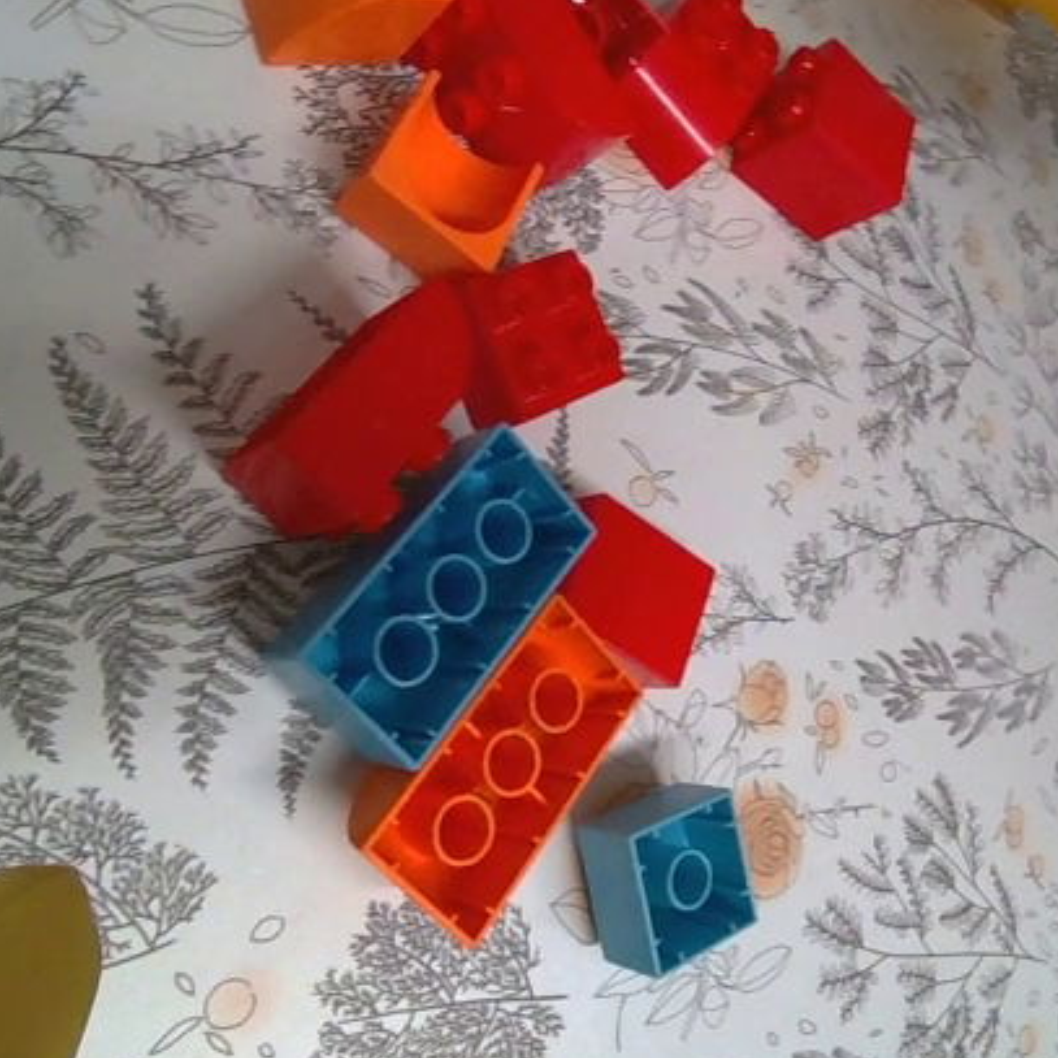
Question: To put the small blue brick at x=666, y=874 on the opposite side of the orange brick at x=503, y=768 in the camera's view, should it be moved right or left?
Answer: left

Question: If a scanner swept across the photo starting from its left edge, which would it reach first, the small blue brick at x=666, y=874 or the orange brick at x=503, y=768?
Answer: the orange brick

